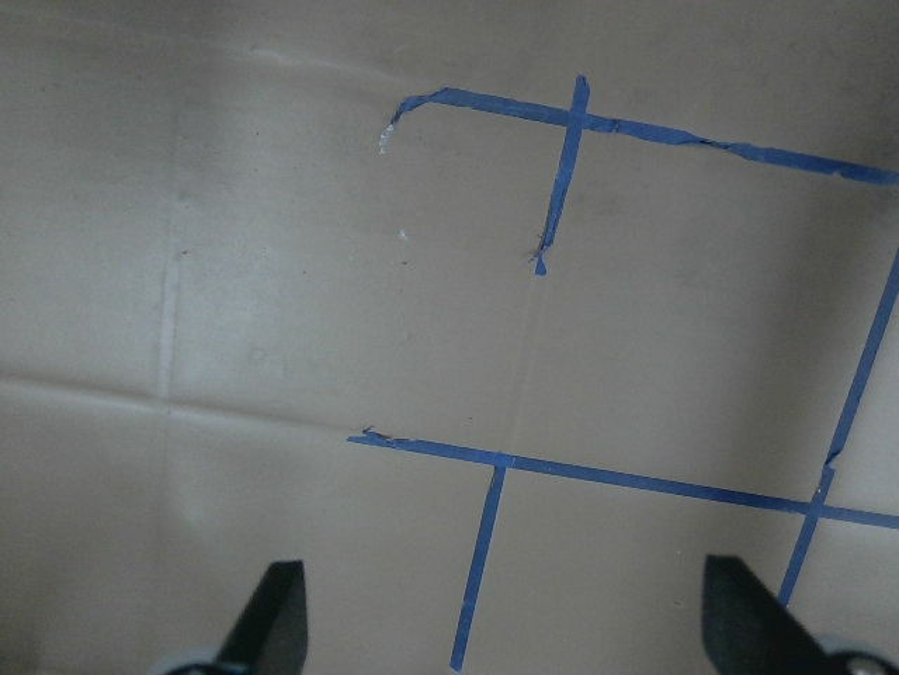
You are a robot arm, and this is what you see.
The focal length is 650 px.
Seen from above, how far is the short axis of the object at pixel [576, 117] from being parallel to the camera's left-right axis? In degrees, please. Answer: 10 deg
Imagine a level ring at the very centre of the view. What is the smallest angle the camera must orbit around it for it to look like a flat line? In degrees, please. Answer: 75 deg
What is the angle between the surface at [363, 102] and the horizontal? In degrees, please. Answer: 0 deg
